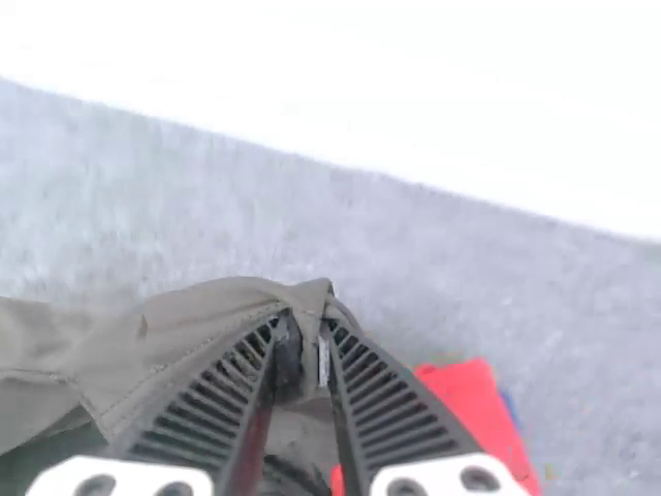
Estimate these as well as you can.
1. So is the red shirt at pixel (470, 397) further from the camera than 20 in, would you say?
no
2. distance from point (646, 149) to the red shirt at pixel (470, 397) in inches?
12.3 in
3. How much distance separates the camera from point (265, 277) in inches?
16.6 in
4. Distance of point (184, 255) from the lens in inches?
16.4 in
